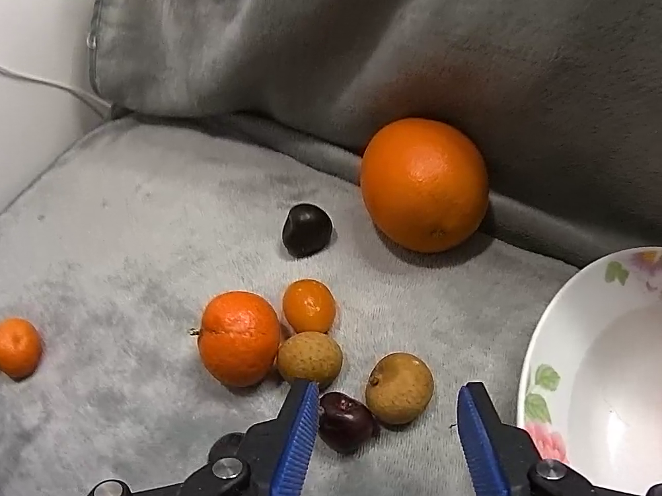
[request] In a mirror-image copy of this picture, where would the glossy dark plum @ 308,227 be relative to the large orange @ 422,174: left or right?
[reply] right
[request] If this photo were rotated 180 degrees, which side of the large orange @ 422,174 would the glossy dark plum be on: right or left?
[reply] right
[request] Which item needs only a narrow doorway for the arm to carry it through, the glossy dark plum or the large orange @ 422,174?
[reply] the glossy dark plum
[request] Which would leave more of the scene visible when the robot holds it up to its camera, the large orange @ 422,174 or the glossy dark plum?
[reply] the glossy dark plum
